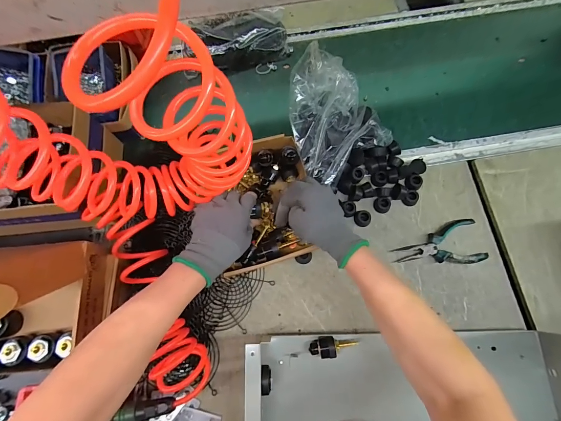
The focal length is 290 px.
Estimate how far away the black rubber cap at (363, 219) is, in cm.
52.9
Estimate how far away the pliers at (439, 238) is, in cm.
51.3
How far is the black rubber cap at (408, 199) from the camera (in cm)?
53.3
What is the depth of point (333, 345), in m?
0.441
